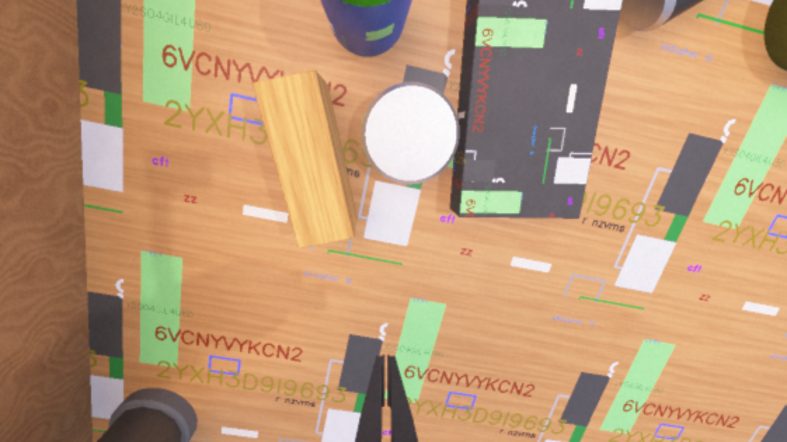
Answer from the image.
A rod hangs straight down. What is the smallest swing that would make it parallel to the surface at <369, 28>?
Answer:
0 deg
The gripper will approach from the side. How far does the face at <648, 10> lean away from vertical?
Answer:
0 deg
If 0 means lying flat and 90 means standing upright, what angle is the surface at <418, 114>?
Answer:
0 deg
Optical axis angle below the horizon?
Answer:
74 deg
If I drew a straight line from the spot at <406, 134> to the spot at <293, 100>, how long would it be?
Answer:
9.4 centimetres
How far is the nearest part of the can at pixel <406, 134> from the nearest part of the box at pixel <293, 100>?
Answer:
2.0 centimetres
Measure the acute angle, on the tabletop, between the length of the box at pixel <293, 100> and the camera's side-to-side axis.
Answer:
80 deg
